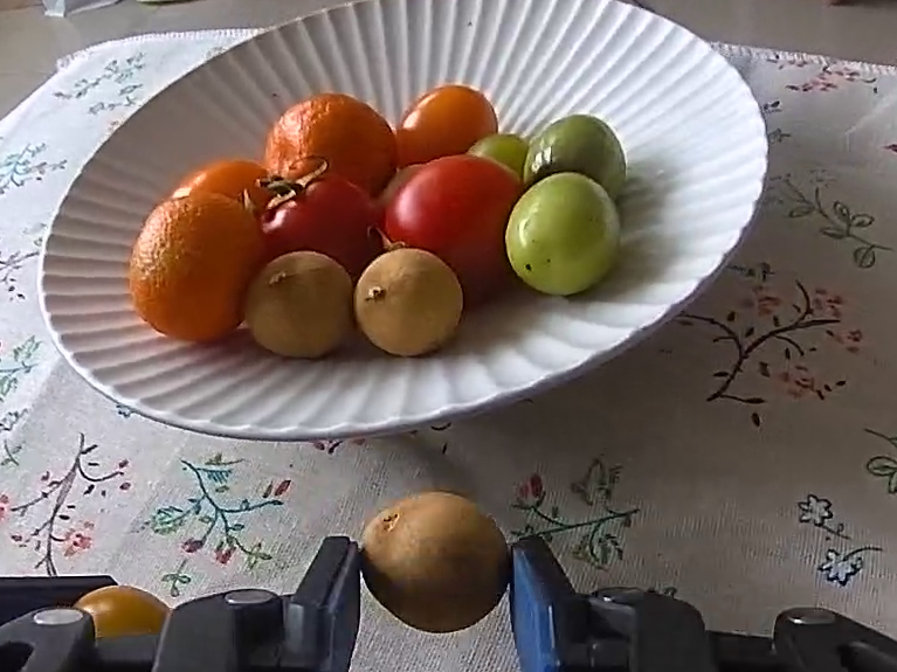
For the green fruit seen at (566, 226) versus the bowl, closer to the camera is the green fruit.
From where the picture was taken, the small orange fruit seen at (195, 257) is about 0.20 m away.
